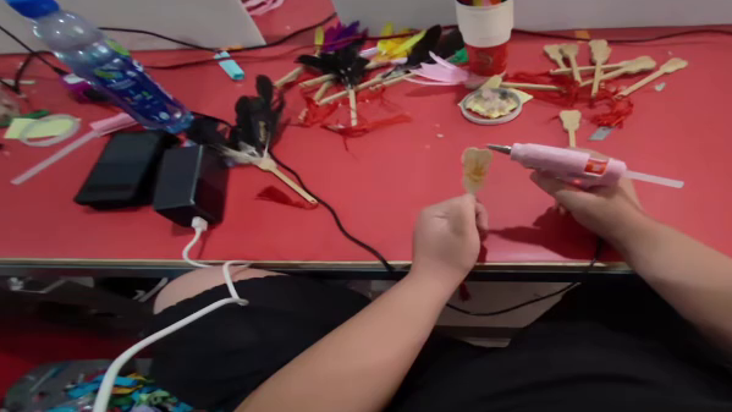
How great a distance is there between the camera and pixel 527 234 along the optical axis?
1.415ft

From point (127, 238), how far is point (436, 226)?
1.386 feet

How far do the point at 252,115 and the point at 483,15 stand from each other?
0.36 metres

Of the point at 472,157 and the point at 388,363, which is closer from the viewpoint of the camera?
the point at 388,363

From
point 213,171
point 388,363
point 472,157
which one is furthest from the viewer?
point 213,171

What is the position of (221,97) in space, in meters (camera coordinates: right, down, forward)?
(-0.209, -0.212, 0.789)

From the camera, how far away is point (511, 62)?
2.211 feet

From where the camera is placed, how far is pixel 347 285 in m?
0.51

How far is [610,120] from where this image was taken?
0.53 metres

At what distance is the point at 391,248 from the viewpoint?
0.48m

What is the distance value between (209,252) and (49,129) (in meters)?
0.45

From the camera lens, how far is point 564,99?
1.894 ft

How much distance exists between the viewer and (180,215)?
0.55m

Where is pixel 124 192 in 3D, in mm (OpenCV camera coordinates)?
(-297, -11, 641)

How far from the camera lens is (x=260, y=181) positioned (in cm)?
61.0

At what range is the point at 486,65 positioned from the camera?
63.6cm

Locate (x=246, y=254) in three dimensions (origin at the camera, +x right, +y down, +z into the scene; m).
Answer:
(-0.138, 0.082, 0.533)

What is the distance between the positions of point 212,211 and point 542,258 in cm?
41.2

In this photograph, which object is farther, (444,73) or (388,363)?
(444,73)

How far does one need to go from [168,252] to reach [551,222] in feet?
1.54

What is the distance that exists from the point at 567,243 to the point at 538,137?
0.719 ft

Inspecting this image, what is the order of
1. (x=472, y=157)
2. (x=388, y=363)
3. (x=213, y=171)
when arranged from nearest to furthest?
(x=388, y=363) < (x=472, y=157) < (x=213, y=171)
